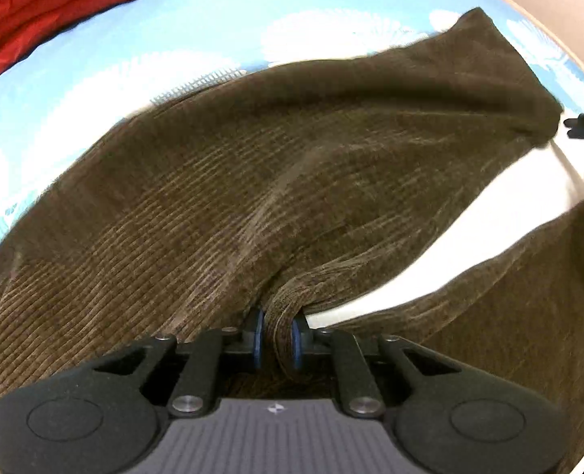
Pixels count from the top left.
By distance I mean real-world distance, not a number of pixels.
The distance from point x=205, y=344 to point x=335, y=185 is 102 millimeters.
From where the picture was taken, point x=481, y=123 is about 184 millimeters away.
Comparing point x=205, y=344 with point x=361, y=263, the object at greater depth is point x=361, y=263.
